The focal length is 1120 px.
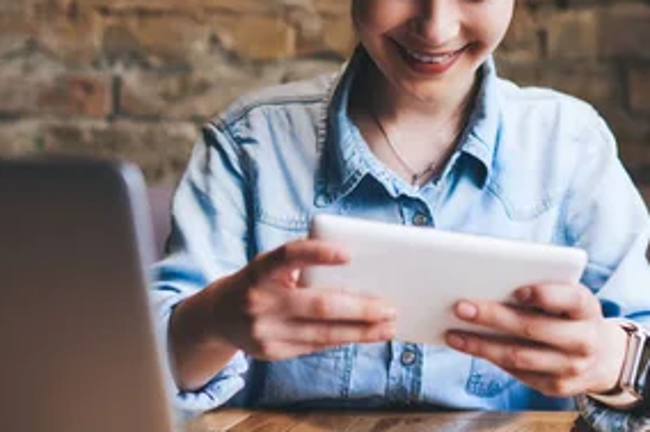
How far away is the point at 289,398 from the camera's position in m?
1.43

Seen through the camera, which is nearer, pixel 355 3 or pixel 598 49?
pixel 355 3

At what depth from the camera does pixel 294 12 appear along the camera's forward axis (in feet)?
6.99

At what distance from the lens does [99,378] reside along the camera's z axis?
2.00 ft

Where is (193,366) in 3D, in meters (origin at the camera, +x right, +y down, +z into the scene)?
(-0.13, 0.15, 1.15)

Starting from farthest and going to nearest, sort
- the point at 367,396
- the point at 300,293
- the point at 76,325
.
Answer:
1. the point at 367,396
2. the point at 300,293
3. the point at 76,325

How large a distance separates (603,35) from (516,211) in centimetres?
69

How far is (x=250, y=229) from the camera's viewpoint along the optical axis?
4.88 ft

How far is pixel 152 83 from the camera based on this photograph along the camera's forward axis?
2.19m

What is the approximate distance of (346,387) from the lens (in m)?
1.42

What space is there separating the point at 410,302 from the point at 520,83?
3.89 ft

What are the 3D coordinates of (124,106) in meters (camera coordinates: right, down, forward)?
(-0.39, -0.21, 2.21)

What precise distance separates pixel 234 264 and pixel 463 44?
1.33ft

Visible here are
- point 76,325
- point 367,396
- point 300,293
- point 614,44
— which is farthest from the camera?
point 614,44

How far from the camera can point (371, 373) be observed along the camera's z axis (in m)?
1.41

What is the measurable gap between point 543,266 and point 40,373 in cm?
44

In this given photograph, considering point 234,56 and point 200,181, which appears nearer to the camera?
point 200,181

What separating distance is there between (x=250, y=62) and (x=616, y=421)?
1257 mm

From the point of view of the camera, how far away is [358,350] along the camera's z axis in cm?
141

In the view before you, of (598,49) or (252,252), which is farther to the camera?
(598,49)

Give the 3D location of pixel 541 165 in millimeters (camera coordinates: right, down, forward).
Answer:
(290, -68, 1485)

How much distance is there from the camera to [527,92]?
1.59 meters

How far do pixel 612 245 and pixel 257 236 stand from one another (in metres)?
0.46
